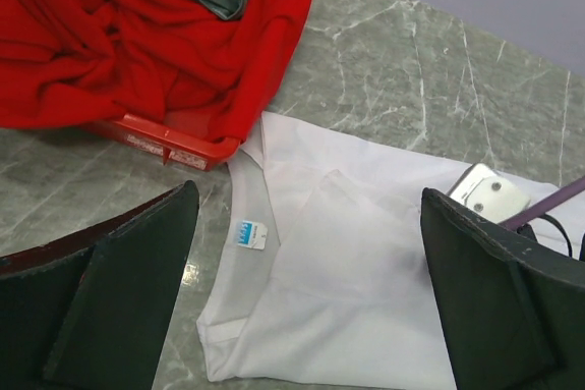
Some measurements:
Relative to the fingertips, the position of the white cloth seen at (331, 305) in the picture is lower.
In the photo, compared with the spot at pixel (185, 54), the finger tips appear lower.
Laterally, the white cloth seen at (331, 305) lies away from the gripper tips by 0.5 inches right.
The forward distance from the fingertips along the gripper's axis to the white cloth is 1.9 inches.
